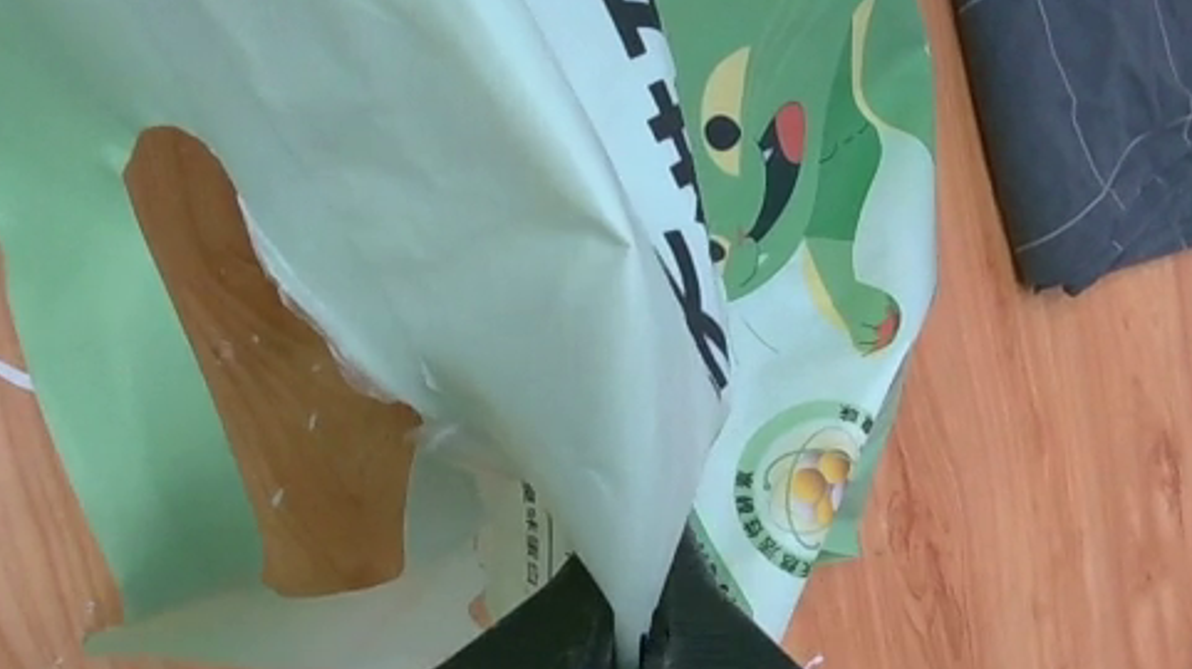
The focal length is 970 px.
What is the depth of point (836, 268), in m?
0.225
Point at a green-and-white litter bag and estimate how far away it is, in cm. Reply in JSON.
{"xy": [553, 85], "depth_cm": 10.2}
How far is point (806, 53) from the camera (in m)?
0.213
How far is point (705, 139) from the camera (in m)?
0.195
